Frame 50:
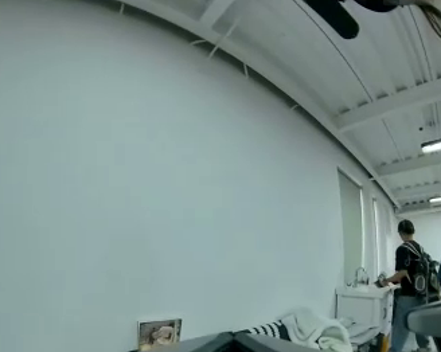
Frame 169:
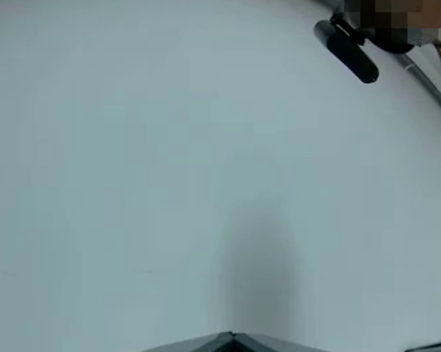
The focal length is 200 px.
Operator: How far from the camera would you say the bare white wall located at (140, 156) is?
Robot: 55.1cm.
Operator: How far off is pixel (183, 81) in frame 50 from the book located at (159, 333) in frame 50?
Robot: 151.8cm.
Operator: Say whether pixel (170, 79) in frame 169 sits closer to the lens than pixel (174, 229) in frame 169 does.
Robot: No.
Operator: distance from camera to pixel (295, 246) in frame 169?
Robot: 56.6cm.
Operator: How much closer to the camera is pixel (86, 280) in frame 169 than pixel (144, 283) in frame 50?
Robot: 40.7cm.
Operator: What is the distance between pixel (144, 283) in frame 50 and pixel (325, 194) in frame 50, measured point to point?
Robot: 195.1cm.
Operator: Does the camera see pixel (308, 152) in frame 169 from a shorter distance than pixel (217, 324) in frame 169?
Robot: No.
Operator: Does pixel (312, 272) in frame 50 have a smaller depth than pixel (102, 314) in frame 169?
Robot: No.
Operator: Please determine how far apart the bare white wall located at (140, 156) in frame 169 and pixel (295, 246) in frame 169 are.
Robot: 52.0cm.
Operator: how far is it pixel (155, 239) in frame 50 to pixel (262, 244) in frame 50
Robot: 73.5cm.
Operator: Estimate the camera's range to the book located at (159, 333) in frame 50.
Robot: 74.6cm.
